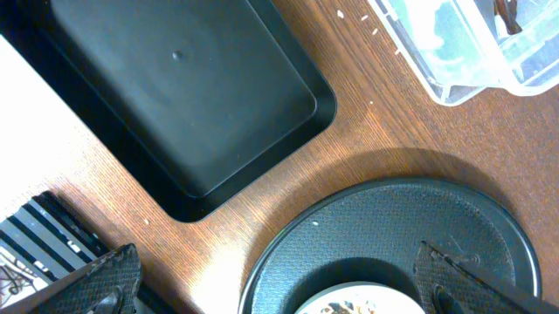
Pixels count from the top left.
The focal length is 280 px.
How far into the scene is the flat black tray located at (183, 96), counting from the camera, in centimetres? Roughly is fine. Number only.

28

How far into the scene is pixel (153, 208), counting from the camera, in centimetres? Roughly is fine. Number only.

30

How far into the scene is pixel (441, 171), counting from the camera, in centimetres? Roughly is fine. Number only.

32

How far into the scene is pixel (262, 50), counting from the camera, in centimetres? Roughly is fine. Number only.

28

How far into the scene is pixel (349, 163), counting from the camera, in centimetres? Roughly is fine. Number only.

31

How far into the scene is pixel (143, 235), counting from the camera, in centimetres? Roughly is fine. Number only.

31

